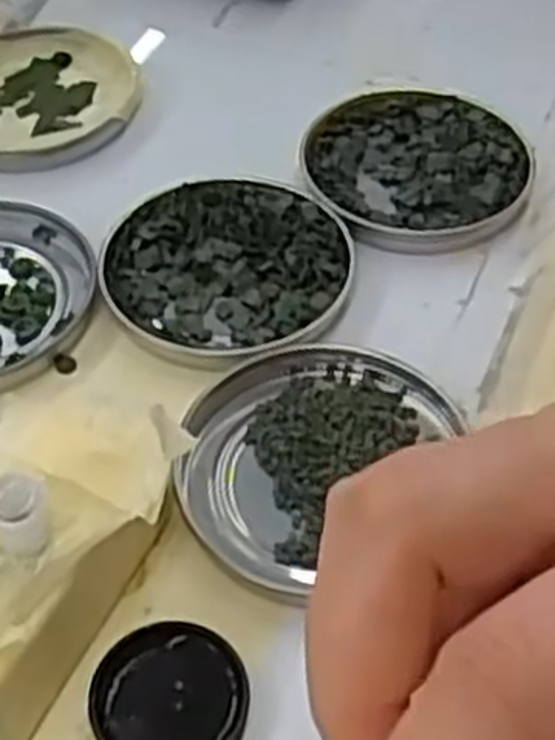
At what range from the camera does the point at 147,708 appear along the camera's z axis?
26.7 cm

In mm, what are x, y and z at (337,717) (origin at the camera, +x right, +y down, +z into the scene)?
(8, 49, 163)

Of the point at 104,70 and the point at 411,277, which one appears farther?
the point at 104,70

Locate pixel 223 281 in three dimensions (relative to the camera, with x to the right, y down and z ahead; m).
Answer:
(-0.017, -0.028, 0.356)

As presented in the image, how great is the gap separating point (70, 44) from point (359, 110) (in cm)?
12.5

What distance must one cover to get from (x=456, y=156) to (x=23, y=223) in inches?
5.91

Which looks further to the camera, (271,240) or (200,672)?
(271,240)

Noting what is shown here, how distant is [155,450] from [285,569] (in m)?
0.047

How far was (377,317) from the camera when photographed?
1.128 ft

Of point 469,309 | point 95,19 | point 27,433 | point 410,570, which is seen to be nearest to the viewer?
point 410,570

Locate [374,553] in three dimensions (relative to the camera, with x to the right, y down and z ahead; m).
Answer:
(0.013, 0.025, 0.158)

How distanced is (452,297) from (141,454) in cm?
12.7

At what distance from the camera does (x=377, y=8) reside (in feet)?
1.524

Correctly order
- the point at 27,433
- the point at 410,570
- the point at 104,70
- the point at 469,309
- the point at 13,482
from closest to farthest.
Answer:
the point at 410,570, the point at 13,482, the point at 27,433, the point at 469,309, the point at 104,70

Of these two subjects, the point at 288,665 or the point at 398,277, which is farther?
the point at 398,277

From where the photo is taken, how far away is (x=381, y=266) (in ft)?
1.184

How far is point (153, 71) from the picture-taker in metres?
0.450

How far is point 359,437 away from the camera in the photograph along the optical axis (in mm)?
308

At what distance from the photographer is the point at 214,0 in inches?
18.44

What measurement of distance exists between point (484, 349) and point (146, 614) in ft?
0.425

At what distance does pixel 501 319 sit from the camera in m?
0.350

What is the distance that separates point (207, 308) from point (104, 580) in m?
0.098

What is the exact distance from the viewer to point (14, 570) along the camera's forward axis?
0.254 meters
